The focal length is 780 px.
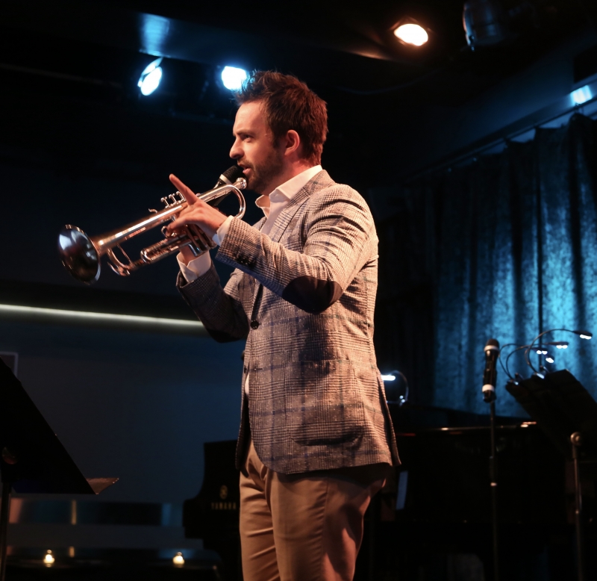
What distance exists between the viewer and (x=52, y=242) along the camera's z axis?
20.9ft

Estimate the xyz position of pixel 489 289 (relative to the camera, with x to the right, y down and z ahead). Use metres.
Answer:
(1.34, -0.01, 5.48)

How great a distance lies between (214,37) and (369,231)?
3072mm

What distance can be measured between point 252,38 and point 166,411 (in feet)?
12.3

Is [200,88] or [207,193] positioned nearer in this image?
[207,193]

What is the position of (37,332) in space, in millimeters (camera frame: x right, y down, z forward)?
(-2286, 369, 6867)

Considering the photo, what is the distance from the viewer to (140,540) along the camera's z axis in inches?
271

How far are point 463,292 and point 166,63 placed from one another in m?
2.62

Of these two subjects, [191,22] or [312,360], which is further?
[191,22]

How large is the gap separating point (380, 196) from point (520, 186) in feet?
5.13

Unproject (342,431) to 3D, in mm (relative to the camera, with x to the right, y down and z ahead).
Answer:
(96, 308, 1717)

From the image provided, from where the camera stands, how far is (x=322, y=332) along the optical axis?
1.79 meters

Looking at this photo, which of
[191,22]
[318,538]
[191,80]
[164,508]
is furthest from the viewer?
[164,508]

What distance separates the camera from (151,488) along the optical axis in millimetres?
6938

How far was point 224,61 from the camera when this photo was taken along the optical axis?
4883 mm

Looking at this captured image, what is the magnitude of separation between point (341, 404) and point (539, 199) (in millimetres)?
3869

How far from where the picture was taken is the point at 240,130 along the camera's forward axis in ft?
6.92

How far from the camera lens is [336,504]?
1.69 metres

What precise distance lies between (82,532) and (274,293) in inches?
221

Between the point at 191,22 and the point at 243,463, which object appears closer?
the point at 243,463

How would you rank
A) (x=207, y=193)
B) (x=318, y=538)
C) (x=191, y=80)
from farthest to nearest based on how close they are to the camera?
(x=191, y=80) → (x=207, y=193) → (x=318, y=538)

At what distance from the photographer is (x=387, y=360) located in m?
6.48

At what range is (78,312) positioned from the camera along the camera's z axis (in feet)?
23.1
